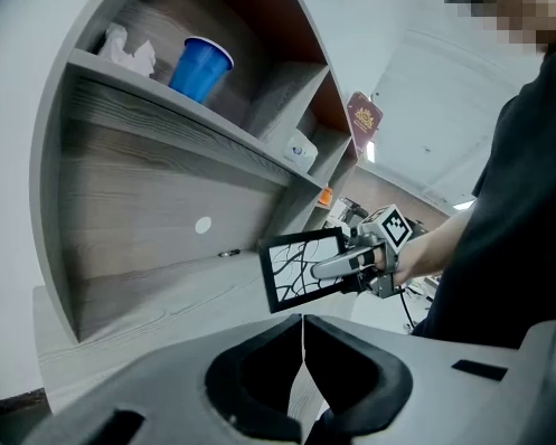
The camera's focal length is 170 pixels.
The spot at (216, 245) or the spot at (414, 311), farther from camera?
The spot at (414, 311)

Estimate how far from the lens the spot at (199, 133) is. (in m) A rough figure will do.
0.29 m

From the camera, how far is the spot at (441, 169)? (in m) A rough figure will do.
2.55 m

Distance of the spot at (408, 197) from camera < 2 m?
Nope

